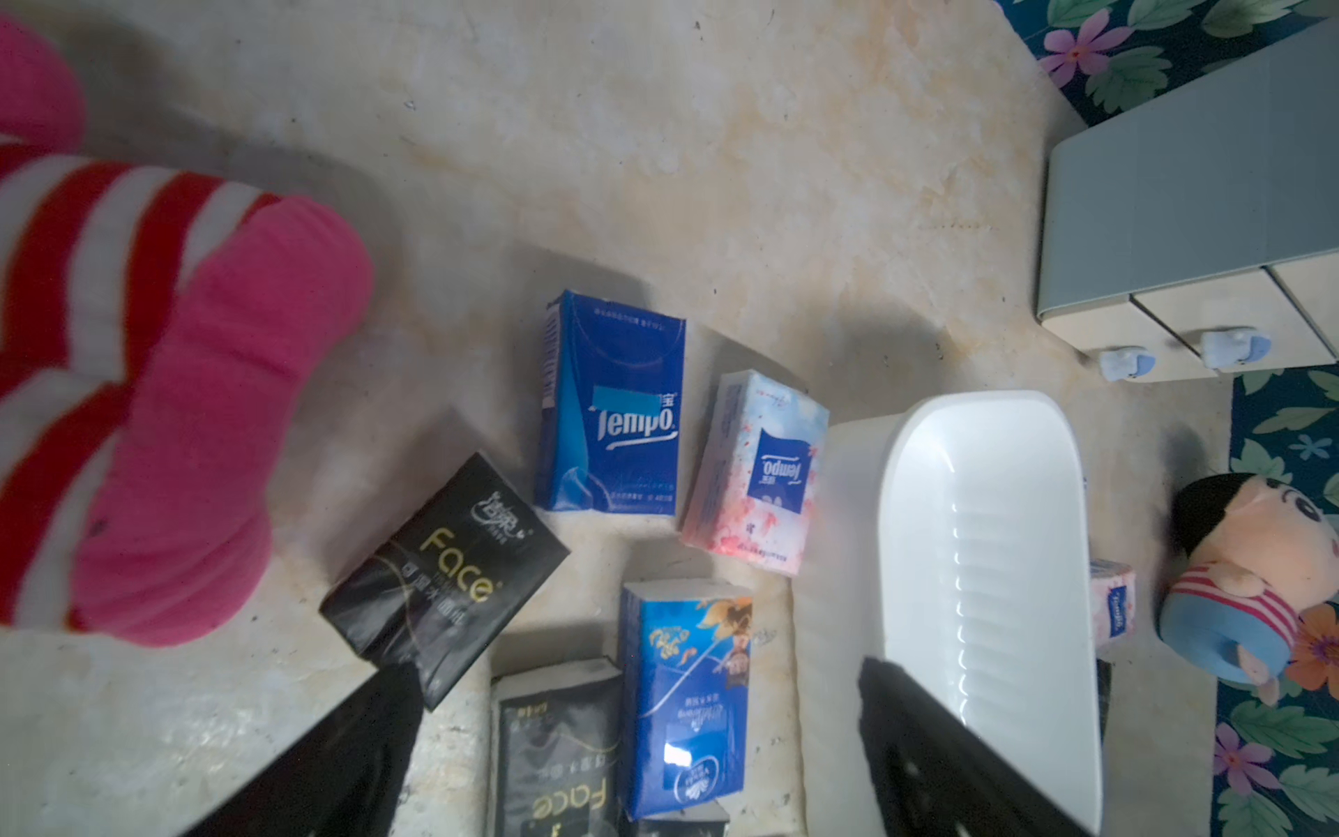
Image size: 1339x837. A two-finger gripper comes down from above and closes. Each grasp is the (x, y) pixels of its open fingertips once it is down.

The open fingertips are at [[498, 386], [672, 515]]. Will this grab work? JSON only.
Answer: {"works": true}

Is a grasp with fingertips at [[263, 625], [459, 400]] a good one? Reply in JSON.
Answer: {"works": false, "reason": "slips"}

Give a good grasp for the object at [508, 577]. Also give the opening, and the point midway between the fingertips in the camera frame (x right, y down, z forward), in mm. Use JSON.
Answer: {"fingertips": [[408, 425], [596, 569]], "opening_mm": 86, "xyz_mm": [-51, 28, 172]}

